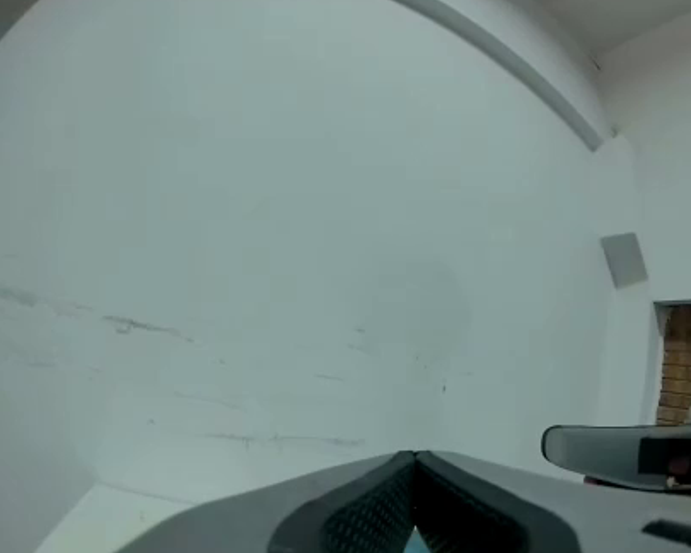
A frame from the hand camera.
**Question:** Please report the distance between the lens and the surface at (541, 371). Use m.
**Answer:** 0.536 metres

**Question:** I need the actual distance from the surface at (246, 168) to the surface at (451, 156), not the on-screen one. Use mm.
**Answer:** 440 millimetres

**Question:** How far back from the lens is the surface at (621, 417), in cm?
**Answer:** 51.4 centimetres

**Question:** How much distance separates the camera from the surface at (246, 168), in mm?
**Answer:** 449 millimetres

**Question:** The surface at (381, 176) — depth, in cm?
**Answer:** 50.9 centimetres

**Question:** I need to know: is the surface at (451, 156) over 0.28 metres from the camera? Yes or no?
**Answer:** yes

